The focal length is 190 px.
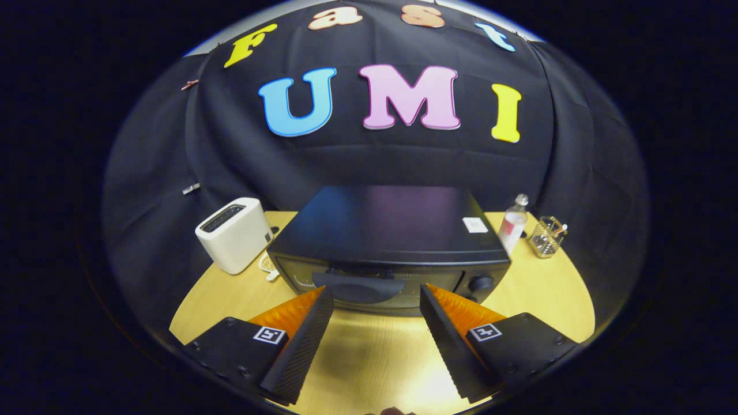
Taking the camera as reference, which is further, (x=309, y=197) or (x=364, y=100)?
(x=309, y=197)

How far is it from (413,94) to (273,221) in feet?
2.598

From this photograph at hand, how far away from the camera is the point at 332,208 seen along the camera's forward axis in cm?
32.1

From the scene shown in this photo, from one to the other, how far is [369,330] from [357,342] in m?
0.035

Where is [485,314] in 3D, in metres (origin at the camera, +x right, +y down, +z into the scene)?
(0.068, 0.071, 0.086)

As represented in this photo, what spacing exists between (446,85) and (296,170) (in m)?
0.763

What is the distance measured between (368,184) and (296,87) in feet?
1.943

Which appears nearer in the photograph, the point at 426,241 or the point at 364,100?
the point at 426,241

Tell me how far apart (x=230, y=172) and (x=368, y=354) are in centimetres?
99.2

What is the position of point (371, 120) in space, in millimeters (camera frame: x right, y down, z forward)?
(-11, -419, 646)

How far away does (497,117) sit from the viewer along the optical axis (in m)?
0.595

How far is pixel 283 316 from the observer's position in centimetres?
9.2

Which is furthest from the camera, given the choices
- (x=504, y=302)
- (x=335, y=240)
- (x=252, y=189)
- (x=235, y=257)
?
(x=252, y=189)

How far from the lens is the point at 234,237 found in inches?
15.55

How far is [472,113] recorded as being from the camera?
60.3 cm

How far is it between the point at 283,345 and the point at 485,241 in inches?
9.72

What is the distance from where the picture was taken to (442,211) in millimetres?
290

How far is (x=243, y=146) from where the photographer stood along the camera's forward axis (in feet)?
2.153

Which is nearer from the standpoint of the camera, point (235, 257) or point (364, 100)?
point (235, 257)

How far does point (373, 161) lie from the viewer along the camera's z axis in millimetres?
733

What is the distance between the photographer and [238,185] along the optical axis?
2.477ft

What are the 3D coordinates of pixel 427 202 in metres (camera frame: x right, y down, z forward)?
(0.092, -0.026, 0.320)

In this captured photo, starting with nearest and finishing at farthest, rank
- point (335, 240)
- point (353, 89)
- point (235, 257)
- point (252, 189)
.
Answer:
point (335, 240) < point (235, 257) < point (353, 89) < point (252, 189)
